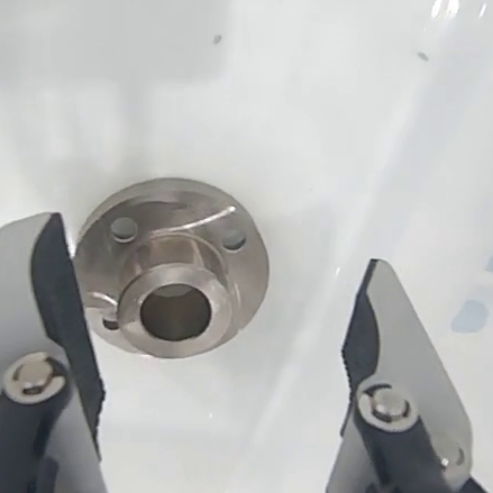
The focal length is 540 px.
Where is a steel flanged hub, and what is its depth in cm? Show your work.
Location: (171, 280)
Endpoints: (149, 181), (196, 355)
Size in pixels = sqrt((196 - 149)^2 + (355 - 181)^2) = 180 px
Actual size: about 4.9 cm
Distance = focal length * actual size / size in pixels = 540 * 4.9 / 180 = 14.7 cm
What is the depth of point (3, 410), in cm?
8.5
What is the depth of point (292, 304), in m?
0.173
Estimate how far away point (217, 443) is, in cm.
20.1
